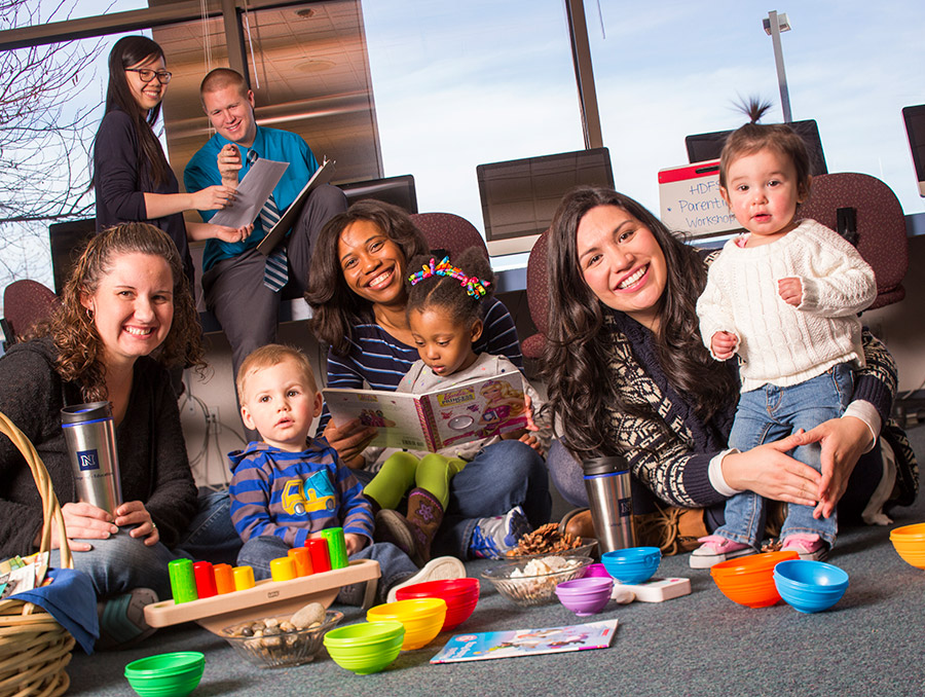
Let me know the depth of the spot at x=297, y=511.
A: 1.52 m B: 2.42 m
B
Calculate the distance from the bowl of pinecones at x=551, y=544 to the children's book at x=434, y=412.
A: 0.16 m B: 0.24 m C: 0.37 m D: 0.11 m
C
Find which of the glass bowl with stones at x=282, y=637 and the bowl of pinecones at x=551, y=544 lies farther from the camera.
A: the glass bowl with stones B: the bowl of pinecones
B
